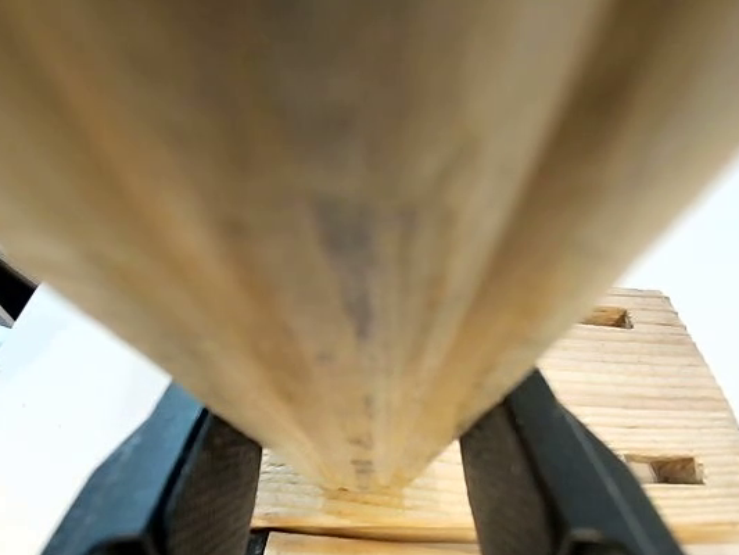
Operator: Is the gap between the camera and the spot at (240, 444) smaller than 10 centimetres? (yes/no)
Robot: Yes
Operator: Is the gap between the camera and the spot at (709, 458) smaller than 30 centimetres? (yes/no)
Robot: Yes
Operator: Is the gap between the camera and the spot at (429, 429) smaller than 15 centimetres? (yes/no)
Robot: Yes
Operator: Is the gap between the camera and the spot at (418, 454) smaller than 11 centimetres? (yes/no)
Robot: Yes
